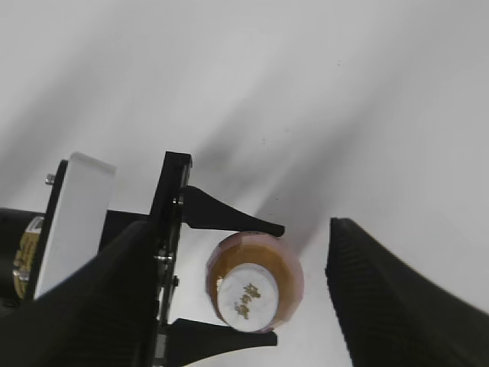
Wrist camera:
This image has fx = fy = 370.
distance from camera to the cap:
18 cm.
